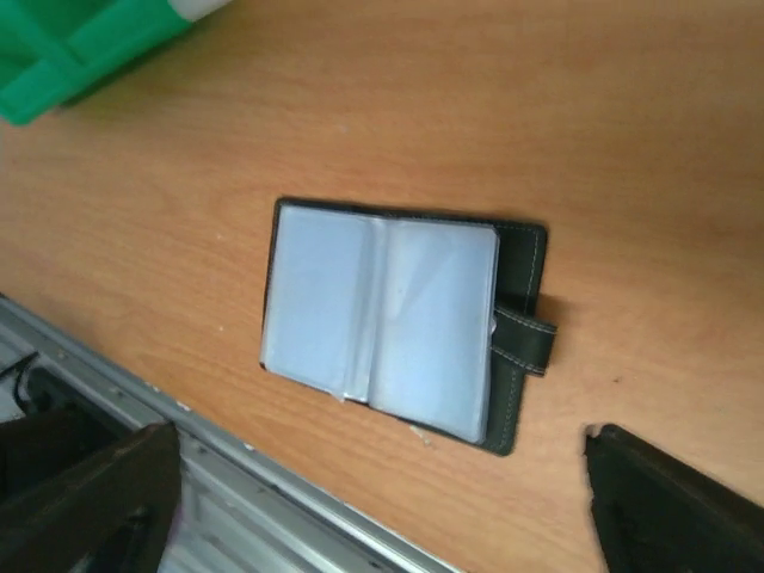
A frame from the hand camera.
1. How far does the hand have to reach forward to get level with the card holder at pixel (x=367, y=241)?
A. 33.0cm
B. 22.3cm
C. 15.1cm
C.
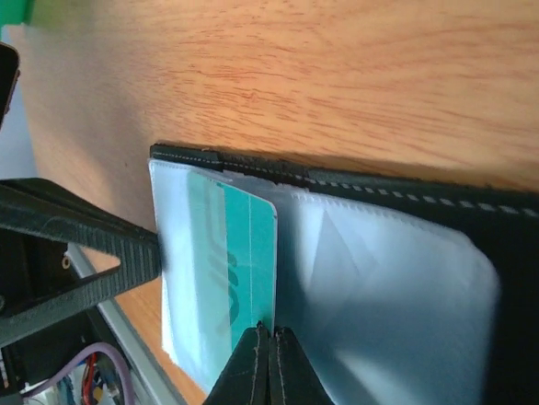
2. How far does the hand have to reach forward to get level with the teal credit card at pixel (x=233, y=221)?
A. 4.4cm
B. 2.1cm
B.
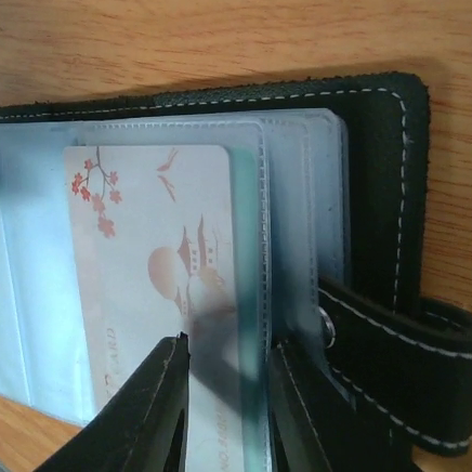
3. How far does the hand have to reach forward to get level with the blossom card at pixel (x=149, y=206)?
1.3cm.
